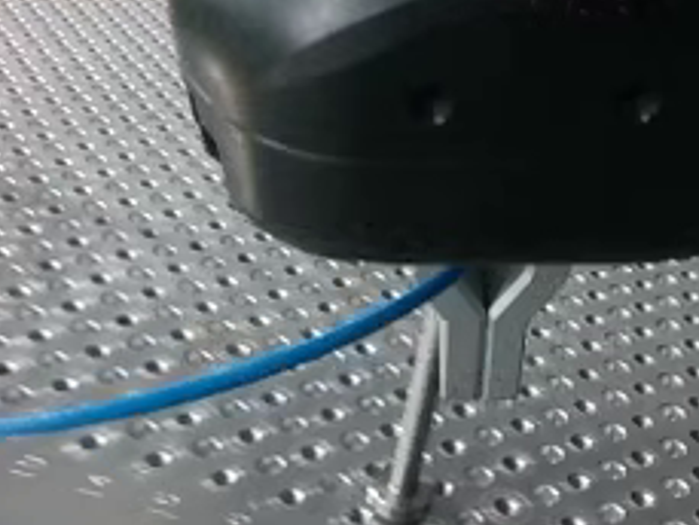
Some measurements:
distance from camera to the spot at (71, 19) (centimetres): 59
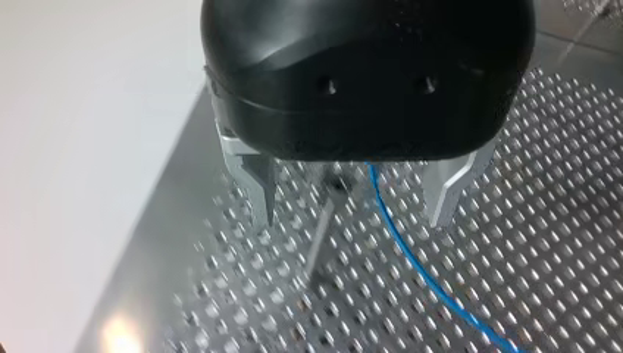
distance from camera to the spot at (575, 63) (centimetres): 48
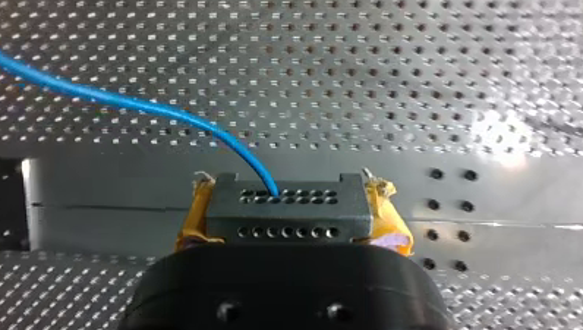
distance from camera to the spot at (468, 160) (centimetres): 43
